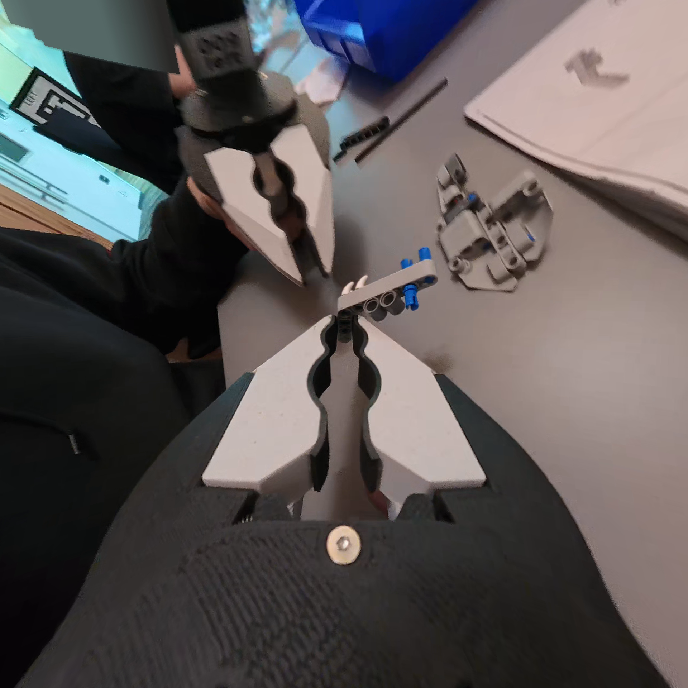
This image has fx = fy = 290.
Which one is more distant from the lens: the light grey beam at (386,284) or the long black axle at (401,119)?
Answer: the long black axle
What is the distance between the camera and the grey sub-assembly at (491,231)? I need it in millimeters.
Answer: 163 mm
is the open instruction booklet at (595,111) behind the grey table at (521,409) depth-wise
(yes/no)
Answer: yes
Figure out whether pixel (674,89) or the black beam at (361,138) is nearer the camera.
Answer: pixel (674,89)
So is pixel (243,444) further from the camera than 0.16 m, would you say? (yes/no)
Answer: no
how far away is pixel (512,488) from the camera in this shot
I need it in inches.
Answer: 2.5 in
